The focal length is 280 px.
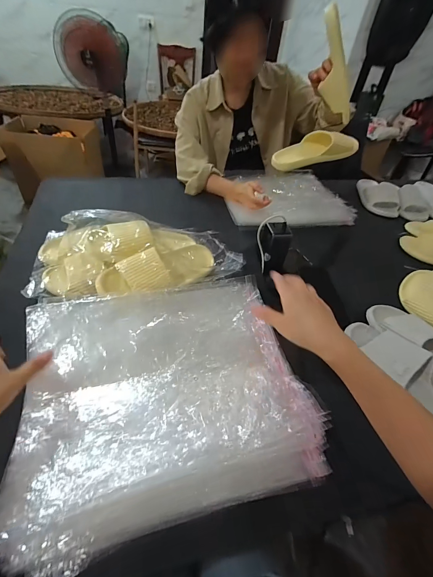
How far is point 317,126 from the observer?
1.066 m

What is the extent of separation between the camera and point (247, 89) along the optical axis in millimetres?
1025

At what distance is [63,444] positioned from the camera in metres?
0.337

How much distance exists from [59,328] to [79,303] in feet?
0.163

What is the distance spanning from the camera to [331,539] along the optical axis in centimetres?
100.7

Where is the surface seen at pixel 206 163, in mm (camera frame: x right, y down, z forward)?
(-34, -445, 970)

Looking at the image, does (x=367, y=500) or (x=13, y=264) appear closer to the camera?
(x=13, y=264)

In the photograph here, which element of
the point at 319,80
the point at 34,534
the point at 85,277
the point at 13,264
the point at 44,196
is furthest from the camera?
the point at 44,196

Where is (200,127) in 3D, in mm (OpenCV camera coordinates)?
(-63, -617, 1048)

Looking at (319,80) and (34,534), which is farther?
(319,80)

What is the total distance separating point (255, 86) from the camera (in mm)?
1028

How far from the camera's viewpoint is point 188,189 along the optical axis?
95.2 centimetres

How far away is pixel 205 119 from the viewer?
106.2cm

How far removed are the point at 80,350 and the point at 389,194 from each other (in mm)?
1114

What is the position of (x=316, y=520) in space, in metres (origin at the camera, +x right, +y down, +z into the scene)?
(0.361, 0.839, 1.029)

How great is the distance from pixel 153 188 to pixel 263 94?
562 millimetres

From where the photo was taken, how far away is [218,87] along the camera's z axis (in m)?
1.010

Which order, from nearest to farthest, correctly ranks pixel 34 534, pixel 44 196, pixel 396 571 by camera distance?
1. pixel 34 534
2. pixel 44 196
3. pixel 396 571

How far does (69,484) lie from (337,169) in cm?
180.7

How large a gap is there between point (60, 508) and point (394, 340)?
564 millimetres

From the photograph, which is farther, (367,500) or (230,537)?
(367,500)

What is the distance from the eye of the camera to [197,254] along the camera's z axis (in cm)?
63.7

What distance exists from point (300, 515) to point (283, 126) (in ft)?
4.857
